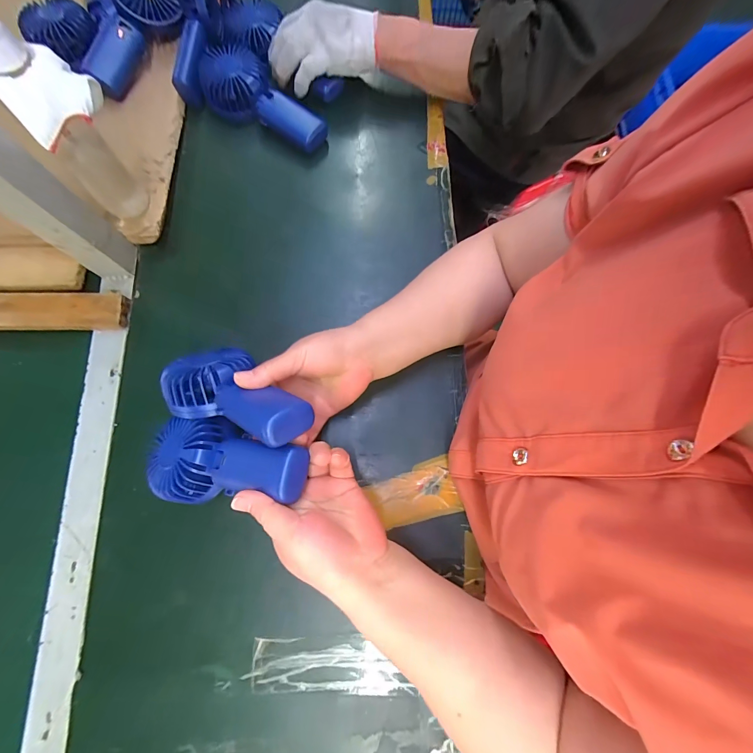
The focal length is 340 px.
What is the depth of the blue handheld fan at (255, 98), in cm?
45.2
